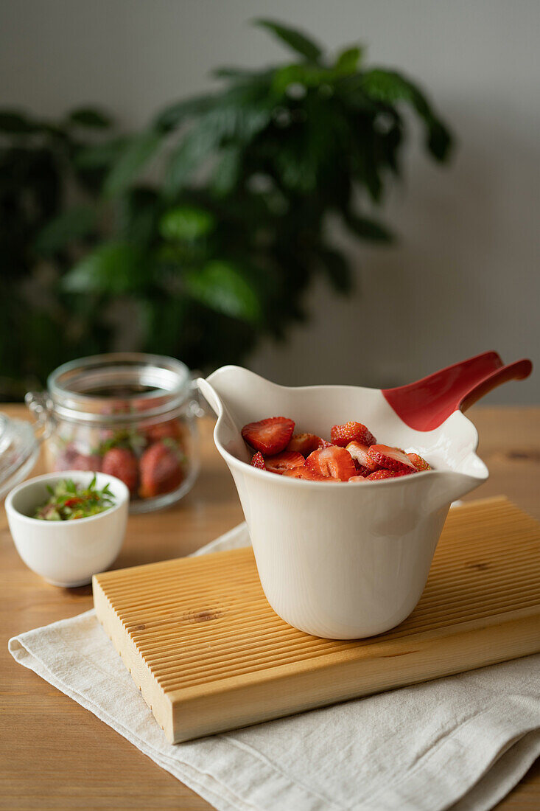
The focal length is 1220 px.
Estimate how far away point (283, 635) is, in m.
0.733
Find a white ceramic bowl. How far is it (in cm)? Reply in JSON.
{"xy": [342, 521], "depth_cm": 67.1}
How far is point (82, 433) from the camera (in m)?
0.943
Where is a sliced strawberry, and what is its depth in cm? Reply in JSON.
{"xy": [269, 434], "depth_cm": 75.1}
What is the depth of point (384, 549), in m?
0.684
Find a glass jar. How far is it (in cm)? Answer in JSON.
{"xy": [125, 422], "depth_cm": 93.7}
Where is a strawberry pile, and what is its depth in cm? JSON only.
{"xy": [325, 454], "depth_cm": 72.4}
